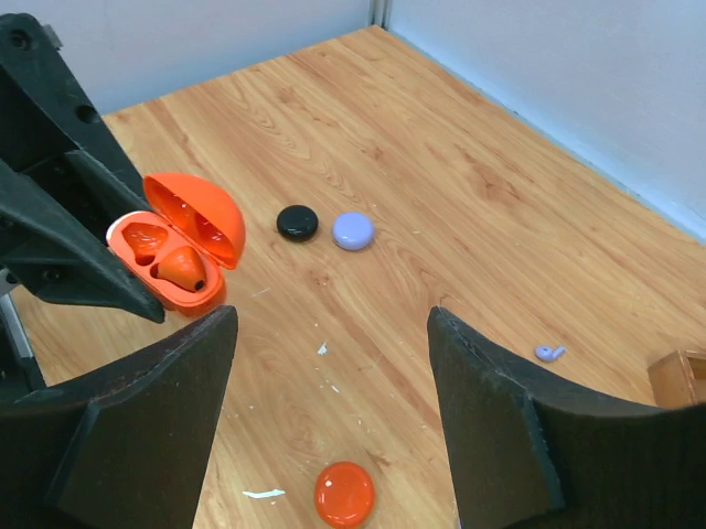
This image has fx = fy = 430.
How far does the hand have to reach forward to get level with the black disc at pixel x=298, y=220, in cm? Around 27.9 centimetres.
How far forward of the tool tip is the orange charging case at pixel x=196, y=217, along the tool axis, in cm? Around 2.8 centimetres.
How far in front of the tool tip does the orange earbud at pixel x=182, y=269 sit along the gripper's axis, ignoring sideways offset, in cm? Around 1.0 centimetres.
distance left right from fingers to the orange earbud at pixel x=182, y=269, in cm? 5.0 centimetres left.
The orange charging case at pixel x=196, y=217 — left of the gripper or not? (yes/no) Yes.
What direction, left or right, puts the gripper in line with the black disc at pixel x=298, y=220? Left.
